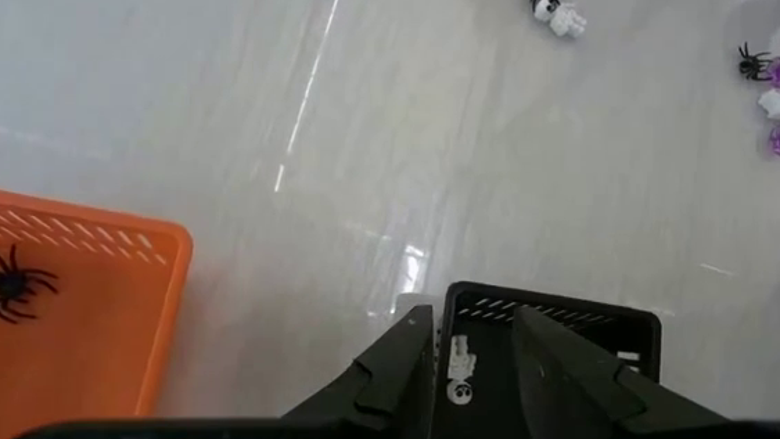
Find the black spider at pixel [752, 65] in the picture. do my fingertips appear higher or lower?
lower
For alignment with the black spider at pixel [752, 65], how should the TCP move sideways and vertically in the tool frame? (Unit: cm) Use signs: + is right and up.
(+23.2, +7.1)
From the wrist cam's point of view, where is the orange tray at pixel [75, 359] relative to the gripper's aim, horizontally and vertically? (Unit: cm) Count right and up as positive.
(-16.8, -5.7)
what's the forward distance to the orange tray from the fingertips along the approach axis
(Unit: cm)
6.9
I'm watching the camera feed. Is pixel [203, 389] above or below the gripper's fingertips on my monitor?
below
